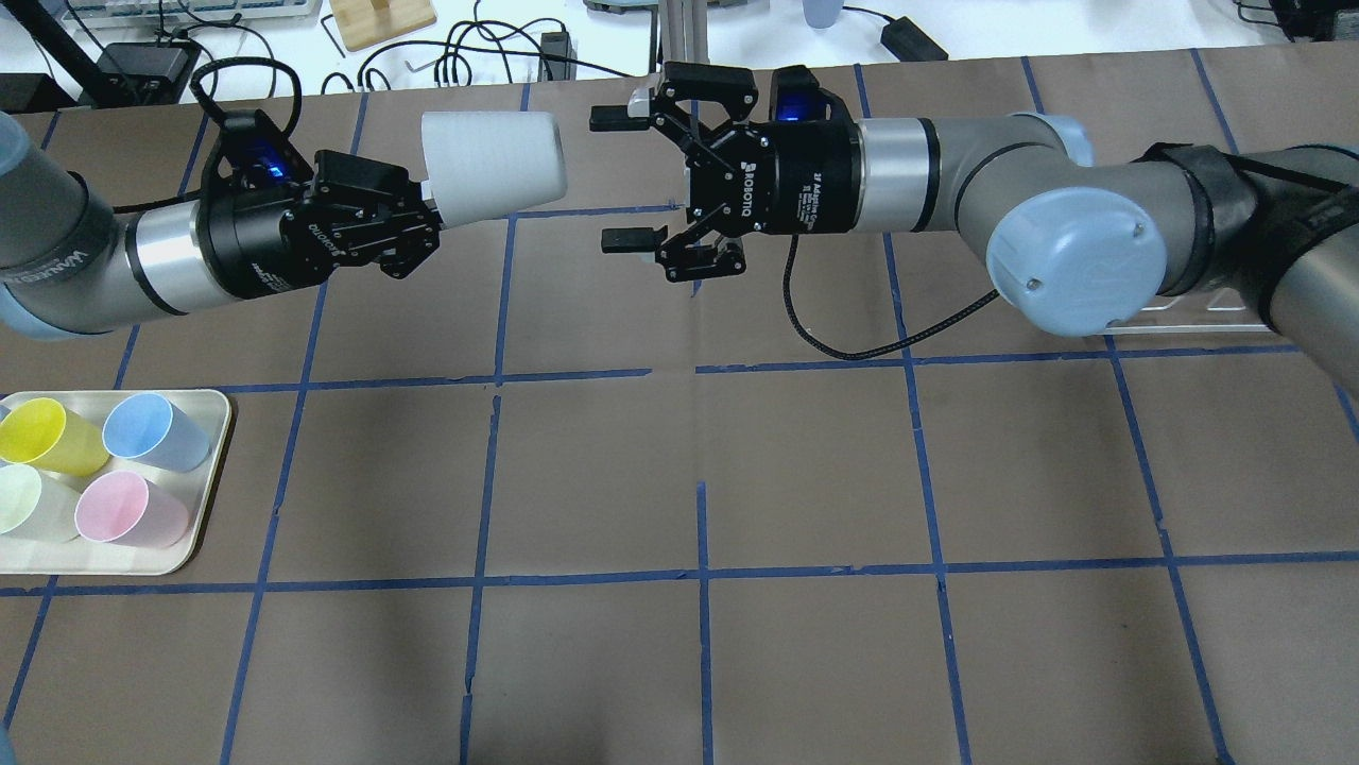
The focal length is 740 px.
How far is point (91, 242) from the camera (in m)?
0.486
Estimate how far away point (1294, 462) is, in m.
0.801
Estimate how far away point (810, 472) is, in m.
0.827
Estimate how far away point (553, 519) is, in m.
0.820
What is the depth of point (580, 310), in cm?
92.5
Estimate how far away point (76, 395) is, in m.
0.909
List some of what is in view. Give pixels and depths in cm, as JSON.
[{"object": "pink plastic cup", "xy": [117, 506], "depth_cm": 81.3}, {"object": "black power adapter", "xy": [909, 43], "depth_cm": 115.3}, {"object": "yellow plastic cup", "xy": [38, 431], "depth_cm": 84.1}, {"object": "cream white plastic cup", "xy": [39, 504], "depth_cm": 78.4}, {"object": "cream plastic tray", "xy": [211, 409], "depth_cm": 89.6}, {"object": "blue plastic cup", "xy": [145, 426], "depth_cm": 84.9}]
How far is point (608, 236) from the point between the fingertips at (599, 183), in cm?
4.3
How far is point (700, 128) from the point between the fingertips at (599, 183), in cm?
7.7
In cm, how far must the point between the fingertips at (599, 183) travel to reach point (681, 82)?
9.3
